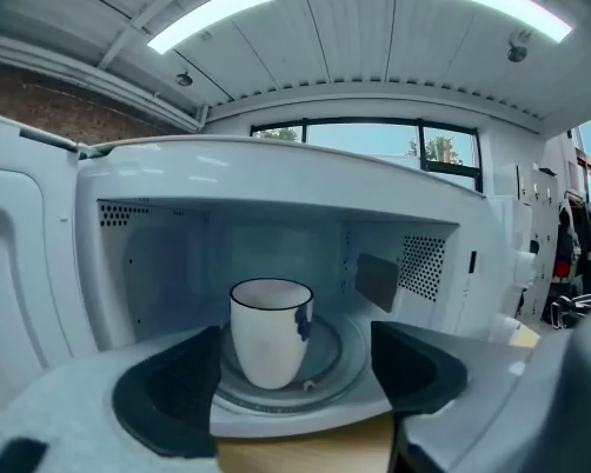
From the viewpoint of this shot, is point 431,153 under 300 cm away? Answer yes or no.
Yes
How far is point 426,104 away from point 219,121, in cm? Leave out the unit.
311.8
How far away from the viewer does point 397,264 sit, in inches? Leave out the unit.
8.5
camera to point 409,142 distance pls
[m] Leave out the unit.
2.068
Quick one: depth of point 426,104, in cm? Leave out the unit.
172.6
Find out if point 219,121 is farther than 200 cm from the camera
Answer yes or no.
Yes
